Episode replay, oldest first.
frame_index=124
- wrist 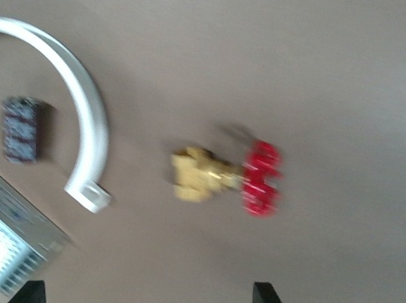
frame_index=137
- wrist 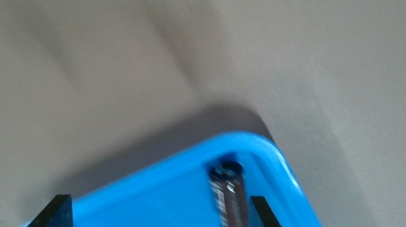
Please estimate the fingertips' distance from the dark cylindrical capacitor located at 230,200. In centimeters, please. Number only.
9.3
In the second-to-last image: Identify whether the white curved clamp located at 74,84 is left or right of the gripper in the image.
left
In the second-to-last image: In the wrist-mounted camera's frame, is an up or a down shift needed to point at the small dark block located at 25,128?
up
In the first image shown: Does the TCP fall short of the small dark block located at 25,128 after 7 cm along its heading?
Yes
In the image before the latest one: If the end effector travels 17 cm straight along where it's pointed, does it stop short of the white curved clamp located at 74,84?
No
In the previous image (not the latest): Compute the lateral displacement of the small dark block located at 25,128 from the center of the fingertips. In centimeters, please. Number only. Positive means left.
10.1
